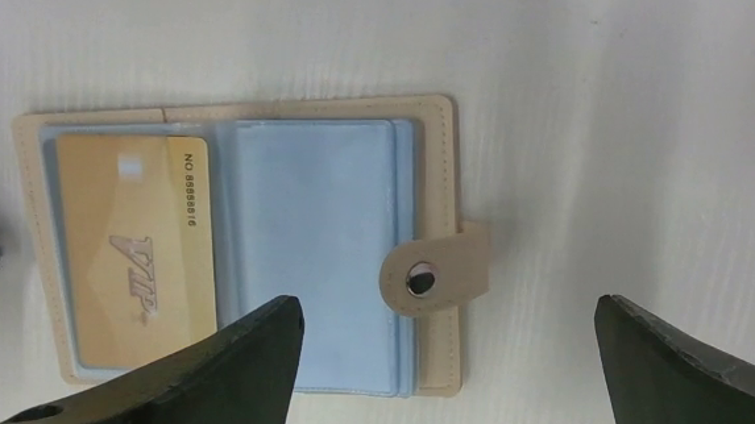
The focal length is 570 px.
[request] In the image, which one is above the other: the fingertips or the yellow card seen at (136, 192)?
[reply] The yellow card seen at (136, 192)
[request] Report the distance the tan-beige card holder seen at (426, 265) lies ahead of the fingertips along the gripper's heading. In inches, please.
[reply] Approx. 1.3 inches
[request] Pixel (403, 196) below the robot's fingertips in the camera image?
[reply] No
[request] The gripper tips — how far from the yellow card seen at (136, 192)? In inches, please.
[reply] Approx. 5.0 inches
